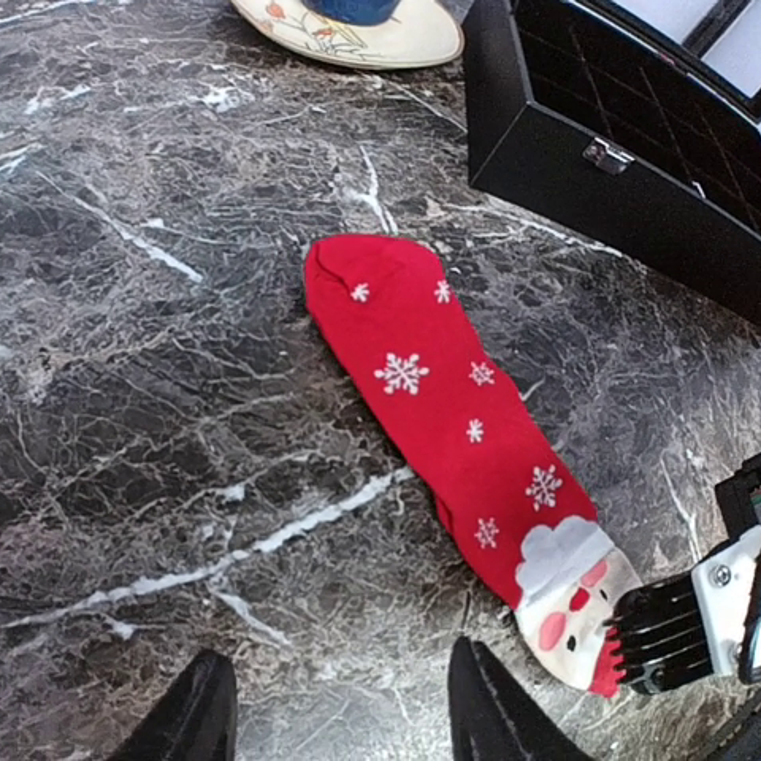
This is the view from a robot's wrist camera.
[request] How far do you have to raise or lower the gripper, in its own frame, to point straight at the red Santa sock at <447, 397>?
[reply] Down by 2.4 centimeters
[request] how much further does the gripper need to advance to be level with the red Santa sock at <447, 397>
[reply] Approximately 16.6 centimeters
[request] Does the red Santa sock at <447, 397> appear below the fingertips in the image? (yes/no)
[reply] No
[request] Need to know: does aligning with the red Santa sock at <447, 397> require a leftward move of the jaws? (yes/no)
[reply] No
